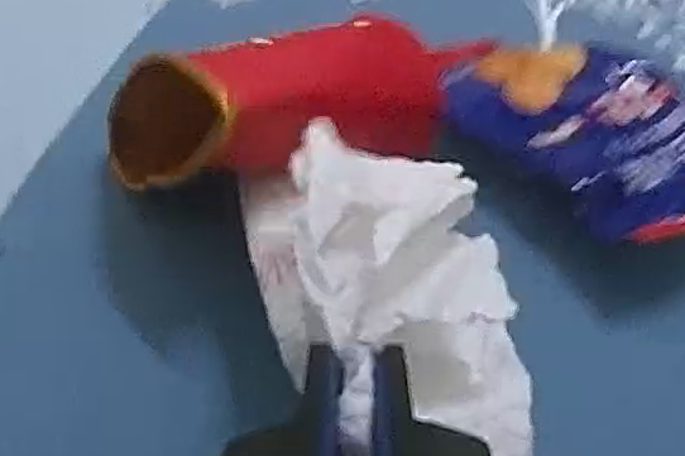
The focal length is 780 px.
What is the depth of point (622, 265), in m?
0.231
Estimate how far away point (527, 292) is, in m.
0.216
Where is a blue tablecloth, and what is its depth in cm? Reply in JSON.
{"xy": [47, 366], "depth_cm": 17.4}
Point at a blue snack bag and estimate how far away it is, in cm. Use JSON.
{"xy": [616, 139], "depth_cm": 24.5}
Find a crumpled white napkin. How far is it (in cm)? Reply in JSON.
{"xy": [401, 278], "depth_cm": 12.7}
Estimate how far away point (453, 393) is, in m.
0.122
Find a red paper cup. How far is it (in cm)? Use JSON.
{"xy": [274, 108], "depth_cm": 17.7}
